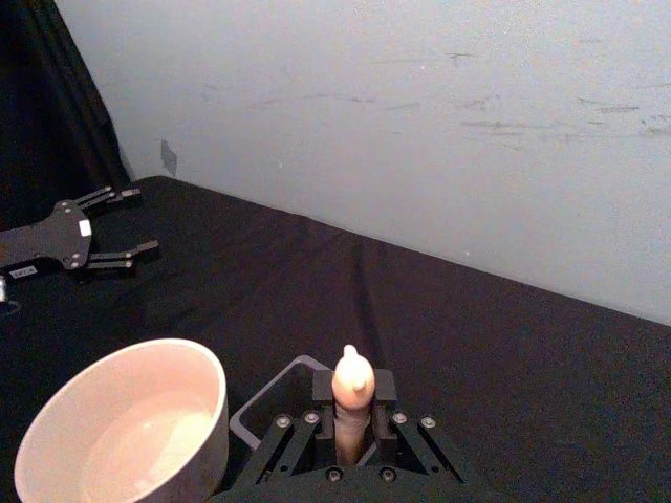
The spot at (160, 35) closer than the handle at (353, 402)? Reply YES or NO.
NO

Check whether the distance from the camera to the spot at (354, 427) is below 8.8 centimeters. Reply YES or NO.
NO

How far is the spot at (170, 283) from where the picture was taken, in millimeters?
518 millimeters

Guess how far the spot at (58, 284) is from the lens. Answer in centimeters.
55.1 centimeters

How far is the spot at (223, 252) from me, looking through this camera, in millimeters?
562 millimeters

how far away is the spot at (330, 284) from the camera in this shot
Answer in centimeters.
46.6 centimeters

